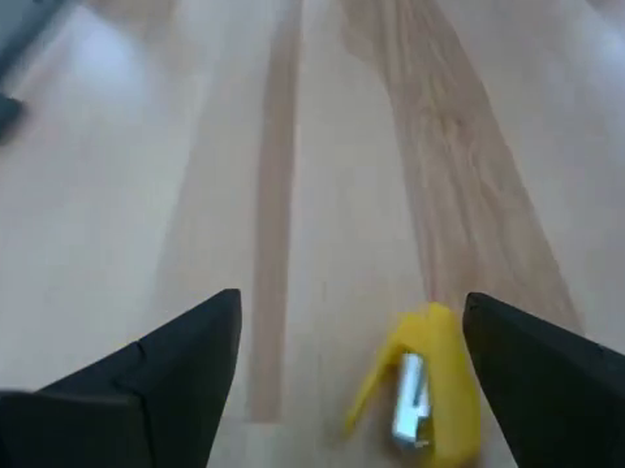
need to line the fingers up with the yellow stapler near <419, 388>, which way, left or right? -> right
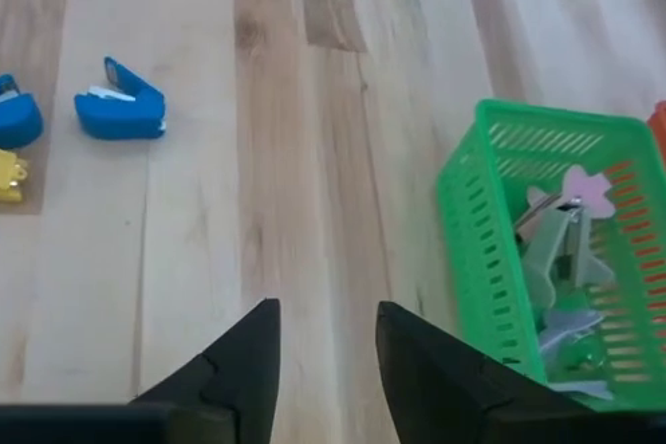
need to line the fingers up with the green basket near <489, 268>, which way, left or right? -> right
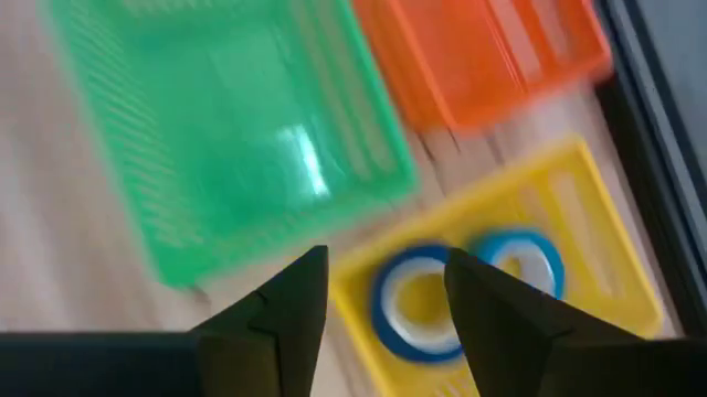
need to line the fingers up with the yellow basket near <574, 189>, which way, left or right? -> right
